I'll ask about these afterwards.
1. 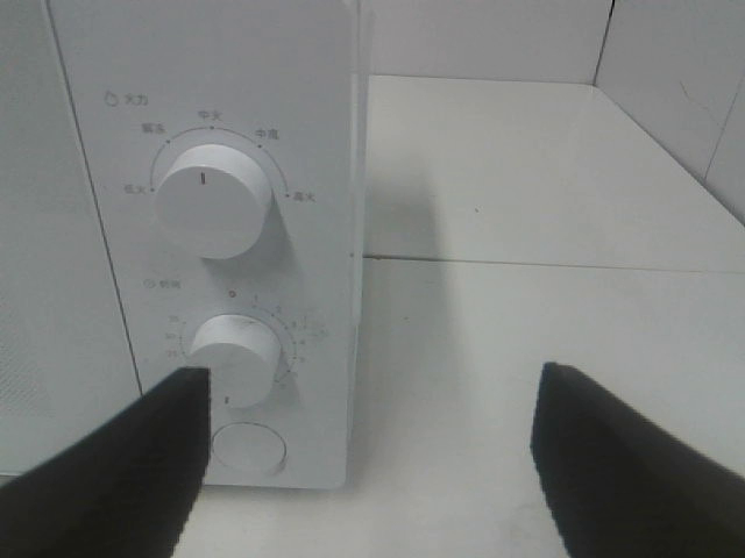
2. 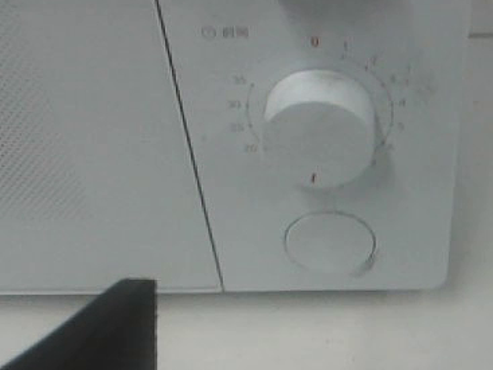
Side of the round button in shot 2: right.
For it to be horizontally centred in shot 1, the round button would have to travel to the right.
